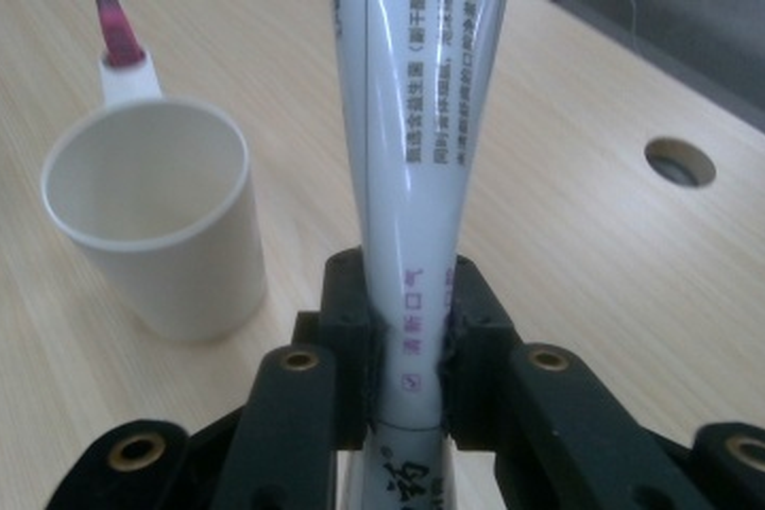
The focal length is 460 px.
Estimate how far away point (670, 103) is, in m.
0.35
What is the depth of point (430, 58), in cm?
6.7
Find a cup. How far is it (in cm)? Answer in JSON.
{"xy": [147, 181], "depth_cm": 21.7}
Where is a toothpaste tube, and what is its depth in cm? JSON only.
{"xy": [417, 45], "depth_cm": 6.7}
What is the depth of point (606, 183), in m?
0.31
